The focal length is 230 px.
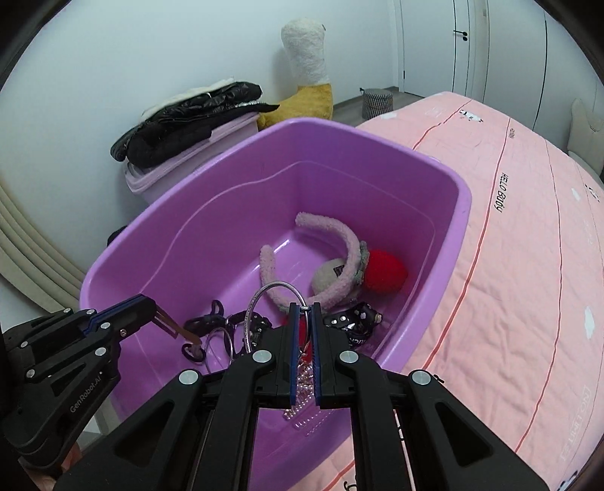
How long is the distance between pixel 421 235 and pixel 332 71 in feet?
6.97

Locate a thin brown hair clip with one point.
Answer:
(177, 329)

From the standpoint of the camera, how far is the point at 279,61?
1.22 metres

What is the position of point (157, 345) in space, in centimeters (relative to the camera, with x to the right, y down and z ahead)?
(-18.0, 10.8, 23.1)

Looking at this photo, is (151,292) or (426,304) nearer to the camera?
(426,304)

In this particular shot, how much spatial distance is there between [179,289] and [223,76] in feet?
4.83

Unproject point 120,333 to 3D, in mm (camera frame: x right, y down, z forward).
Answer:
(-112, 46, 103)

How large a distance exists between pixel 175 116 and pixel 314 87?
93.6 cm

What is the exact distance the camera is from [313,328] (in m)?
0.10

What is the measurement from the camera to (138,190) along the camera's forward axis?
2.394 feet

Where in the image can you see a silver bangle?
(261, 302)

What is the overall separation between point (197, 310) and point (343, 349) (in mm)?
282

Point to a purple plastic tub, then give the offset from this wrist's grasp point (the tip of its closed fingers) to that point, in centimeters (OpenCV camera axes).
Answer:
(378,144), offset (8.4, -16.7, 10.5)

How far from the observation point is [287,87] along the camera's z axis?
1.42 meters

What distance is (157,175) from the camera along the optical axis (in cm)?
73.9

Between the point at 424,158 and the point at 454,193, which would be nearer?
the point at 454,193

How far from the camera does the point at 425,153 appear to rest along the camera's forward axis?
1.647 feet

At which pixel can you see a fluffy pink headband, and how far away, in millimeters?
(325,227), 337 millimeters

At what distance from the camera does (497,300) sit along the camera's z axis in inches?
11.02

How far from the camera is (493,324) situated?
0.26 meters

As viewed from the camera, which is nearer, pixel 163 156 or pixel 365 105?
pixel 163 156
